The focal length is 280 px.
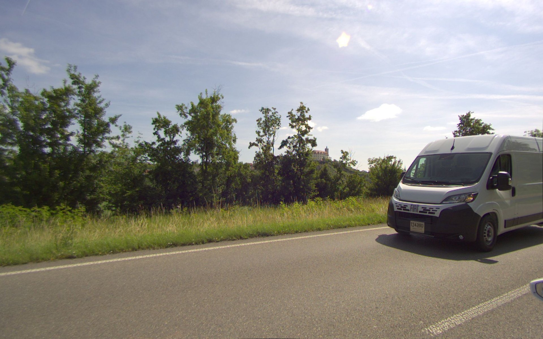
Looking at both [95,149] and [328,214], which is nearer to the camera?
[328,214]

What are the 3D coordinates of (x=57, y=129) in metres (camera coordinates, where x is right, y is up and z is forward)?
(-12.63, 2.35, 16.27)

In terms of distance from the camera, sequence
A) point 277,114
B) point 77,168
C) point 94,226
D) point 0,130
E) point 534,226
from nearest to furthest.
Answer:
point 534,226
point 94,226
point 0,130
point 77,168
point 277,114

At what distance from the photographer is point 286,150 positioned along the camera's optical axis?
25.2 metres

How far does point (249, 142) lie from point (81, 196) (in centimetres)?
1370

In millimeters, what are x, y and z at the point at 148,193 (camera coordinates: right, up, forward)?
(-8286, -1429, 18473)

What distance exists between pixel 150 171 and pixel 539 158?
2022 cm

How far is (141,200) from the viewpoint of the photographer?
1791cm

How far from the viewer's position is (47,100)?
16.5 meters

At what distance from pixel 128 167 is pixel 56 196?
426 centimetres

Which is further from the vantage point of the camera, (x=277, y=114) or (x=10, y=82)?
(x=277, y=114)

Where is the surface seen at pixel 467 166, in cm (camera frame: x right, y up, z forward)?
(569, 14, 817)

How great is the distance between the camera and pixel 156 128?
20.7m

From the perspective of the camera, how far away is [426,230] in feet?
24.5

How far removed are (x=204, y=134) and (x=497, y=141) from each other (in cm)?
1696

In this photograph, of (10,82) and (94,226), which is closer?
(94,226)

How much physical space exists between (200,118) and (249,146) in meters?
7.80

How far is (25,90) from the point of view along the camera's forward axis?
17.4m

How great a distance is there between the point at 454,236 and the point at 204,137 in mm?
17026

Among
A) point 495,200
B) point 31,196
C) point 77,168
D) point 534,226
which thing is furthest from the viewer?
point 77,168

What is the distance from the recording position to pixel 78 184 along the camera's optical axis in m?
18.8

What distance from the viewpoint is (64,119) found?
15.8 meters

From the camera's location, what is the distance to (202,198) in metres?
19.4
